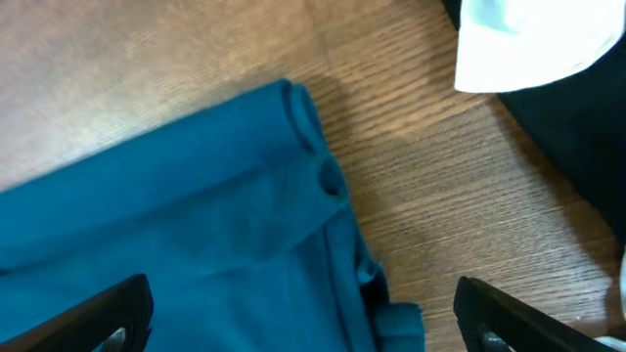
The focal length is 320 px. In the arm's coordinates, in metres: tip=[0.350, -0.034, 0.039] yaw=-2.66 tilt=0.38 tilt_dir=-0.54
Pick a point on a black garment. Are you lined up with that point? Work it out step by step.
Black garment: pixel (568, 111)
Spot straight below the gripper: (330, 245)
Offset right in the picture ≈ 0.084 m
Offset up in the picture ≈ 0.055 m
Picture right, in the arm's axes = (cos(yaw), sin(yaw)) = (cos(-2.66), sin(-2.66)) = (-0.886, -0.463)
Picture up, in the arm's axes = (-sin(yaw), cos(yaw)) = (0.463, -0.886)
Move = offset right × picture right + offset up × picture up = 0.084 × (-0.886, -0.463) + 0.055 × (0.463, -0.886) = (-0.049, -0.088) m
Target = tip + move = (0.350, -0.034) + (-0.049, -0.088) = (0.301, -0.122) m
Distance to move = √((-0.049)² + (-0.088)²) = 0.101 m
Lined up (within 0.02 m)? 0.101 ≥ 0.02, so no
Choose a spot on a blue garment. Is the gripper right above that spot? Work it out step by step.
Blue garment: pixel (205, 206)
Spot straight below the gripper: (330, 245)
Offset right in the picture ≈ -0.061 m
Offset up in the picture ≈ 0.014 m
Picture right, in the arm's axes = (cos(yaw), sin(yaw)) = (cos(-2.66), sin(-2.66)) = (-0.886, -0.463)
Picture up, in the arm's axes = (-sin(yaw), cos(yaw)) = (0.463, -0.886)
Move = offset right × picture right + offset up × picture up = -0.061 × (-0.886, -0.463) + 0.014 × (0.463, -0.886) = (0.061, 0.016) m
Target = tip + move = (0.350, -0.034) + (0.061, 0.016) = (0.411, -0.018) m
Distance to move = √(0.061² + 0.016²) = 0.063 m
Lined up (within 0.02 m)? 0.063 ≥ 0.02, so no
